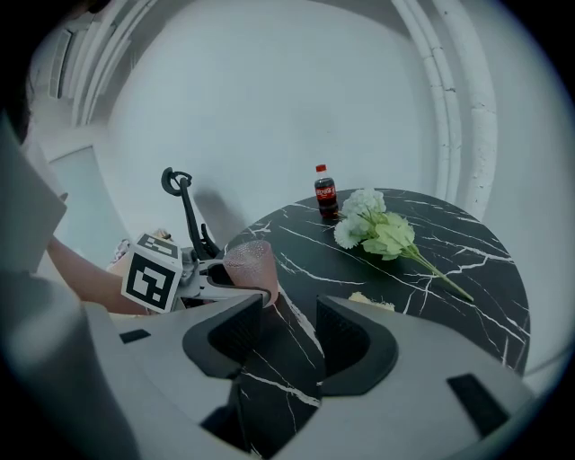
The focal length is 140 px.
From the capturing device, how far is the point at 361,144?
1.980 ft

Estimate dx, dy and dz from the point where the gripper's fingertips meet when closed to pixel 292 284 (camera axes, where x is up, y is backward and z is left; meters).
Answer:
(-0.052, -0.142, -0.014)

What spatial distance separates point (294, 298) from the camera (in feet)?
0.724

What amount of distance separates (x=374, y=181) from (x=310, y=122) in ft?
1.578

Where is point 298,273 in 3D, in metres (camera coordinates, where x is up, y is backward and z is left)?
(-0.089, -0.267, -0.020)

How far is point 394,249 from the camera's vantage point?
18.5 centimetres

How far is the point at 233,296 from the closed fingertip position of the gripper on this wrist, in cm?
8.4

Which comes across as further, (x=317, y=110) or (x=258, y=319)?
(x=317, y=110)

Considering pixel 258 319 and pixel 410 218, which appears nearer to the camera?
pixel 258 319

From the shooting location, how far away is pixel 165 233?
1.308 meters

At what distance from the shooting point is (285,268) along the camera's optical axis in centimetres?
29.1

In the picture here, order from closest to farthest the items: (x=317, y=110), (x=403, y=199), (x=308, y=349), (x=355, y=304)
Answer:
(x=355, y=304) → (x=308, y=349) → (x=403, y=199) → (x=317, y=110)

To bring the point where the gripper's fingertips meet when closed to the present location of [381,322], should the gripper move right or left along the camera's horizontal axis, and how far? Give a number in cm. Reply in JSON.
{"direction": "right", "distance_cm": 5.7}

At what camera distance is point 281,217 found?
21.00 inches

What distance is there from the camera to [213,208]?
3.433 ft

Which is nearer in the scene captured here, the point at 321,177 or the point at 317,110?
the point at 321,177

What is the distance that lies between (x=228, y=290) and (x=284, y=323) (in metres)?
0.100

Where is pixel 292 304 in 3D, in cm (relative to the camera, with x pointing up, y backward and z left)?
(-12.6, -21.2, -0.6)

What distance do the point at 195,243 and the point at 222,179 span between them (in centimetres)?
49.7

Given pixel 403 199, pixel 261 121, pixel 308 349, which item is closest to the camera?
pixel 308 349

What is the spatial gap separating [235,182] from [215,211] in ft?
1.140

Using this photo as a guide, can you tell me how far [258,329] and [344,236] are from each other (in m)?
0.238

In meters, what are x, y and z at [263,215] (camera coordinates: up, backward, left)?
(0.106, -0.976, 0.185)

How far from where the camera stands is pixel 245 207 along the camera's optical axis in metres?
0.980

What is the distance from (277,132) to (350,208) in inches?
27.67

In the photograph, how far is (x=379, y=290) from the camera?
181 mm

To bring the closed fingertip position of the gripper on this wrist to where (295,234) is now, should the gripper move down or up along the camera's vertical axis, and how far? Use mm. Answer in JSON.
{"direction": "up", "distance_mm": 37}
